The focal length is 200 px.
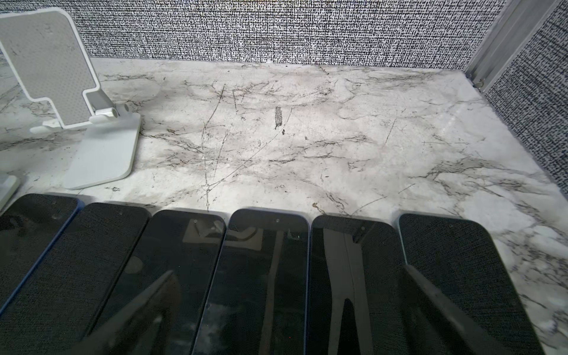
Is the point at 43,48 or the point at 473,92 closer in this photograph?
the point at 43,48

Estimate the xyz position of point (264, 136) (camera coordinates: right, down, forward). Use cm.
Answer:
(-1.4, -4.0, 25.3)

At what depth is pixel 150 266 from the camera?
0.511 feet

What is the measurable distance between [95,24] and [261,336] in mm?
610

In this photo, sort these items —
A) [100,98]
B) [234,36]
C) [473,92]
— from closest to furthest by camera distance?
1. [100,98]
2. [473,92]
3. [234,36]

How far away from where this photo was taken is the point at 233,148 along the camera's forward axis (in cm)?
24.2

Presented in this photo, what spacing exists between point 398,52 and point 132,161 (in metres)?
0.459

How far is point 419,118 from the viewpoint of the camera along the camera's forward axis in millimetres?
263

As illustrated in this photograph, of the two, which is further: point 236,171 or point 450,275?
point 236,171

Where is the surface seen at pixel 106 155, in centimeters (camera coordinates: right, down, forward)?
(-19.8, -1.6, 23.2)

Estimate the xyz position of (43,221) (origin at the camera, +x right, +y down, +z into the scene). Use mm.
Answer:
(-212, 44, 181)

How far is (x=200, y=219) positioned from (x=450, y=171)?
0.260 meters

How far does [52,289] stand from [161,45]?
1.451 ft

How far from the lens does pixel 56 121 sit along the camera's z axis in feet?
0.668

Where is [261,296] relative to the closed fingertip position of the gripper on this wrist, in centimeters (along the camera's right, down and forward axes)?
(-0.9, 3.4, 4.7)

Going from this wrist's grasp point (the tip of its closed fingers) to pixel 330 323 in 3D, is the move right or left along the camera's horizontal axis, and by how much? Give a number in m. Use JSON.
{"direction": "right", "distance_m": 0.037}

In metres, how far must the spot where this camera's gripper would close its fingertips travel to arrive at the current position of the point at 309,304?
0.061

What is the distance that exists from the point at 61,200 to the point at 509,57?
2.033ft

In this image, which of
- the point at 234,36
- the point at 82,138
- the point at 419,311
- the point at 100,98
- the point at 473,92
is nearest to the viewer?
the point at 419,311

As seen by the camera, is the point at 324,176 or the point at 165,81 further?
the point at 165,81

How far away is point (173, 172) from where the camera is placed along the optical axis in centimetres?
22.3

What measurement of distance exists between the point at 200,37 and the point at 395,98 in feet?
1.248

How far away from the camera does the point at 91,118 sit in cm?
20.2

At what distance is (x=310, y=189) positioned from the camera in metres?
0.204

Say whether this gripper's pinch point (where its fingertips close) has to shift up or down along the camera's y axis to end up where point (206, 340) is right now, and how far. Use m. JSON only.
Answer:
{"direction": "down", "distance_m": 0.052}

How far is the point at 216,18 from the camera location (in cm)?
37.6

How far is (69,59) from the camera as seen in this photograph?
0.190 m
